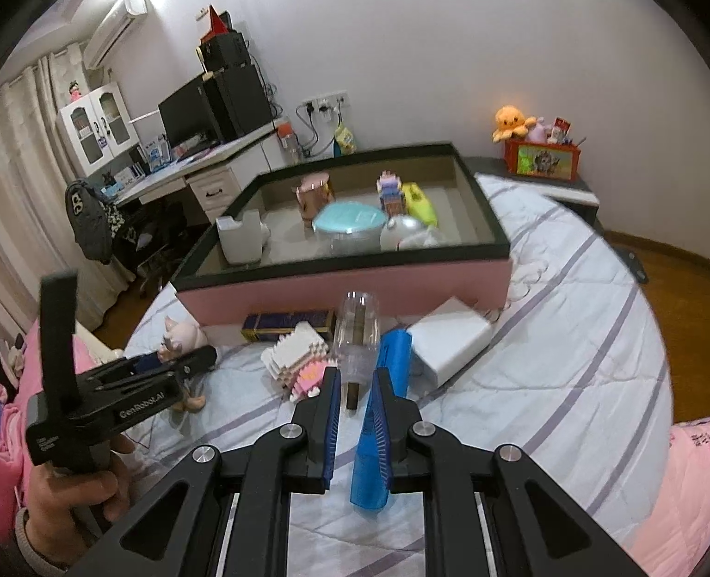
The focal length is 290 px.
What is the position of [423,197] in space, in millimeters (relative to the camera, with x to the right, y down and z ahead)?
(75, -101, 299)

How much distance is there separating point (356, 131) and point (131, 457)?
1.50 meters

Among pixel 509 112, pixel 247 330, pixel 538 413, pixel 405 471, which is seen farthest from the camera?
pixel 509 112

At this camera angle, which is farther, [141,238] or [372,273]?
[141,238]

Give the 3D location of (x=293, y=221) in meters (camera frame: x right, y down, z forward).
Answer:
(-0.078, -0.086, 0.355)

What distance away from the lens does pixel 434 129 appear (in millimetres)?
1180

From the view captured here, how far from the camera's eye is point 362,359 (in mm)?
162

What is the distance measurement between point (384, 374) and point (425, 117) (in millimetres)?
1381

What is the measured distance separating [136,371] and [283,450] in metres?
0.21

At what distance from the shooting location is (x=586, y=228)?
9.29 inches

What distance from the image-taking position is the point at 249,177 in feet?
3.81

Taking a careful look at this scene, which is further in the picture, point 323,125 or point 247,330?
point 323,125

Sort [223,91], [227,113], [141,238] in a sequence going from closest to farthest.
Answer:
[223,91] → [227,113] → [141,238]

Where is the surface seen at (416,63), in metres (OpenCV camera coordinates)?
(0.272, -1.019, 0.969)

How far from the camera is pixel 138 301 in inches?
68.94

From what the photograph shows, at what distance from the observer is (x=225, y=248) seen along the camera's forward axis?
0.29 metres

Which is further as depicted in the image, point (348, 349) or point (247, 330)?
point (247, 330)

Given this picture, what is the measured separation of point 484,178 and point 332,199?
0.21m

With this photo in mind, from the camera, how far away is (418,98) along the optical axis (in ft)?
3.59

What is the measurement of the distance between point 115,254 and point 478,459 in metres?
2.13

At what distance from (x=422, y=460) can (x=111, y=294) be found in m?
2.79

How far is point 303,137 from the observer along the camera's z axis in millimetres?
1392

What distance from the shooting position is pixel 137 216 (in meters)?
1.42
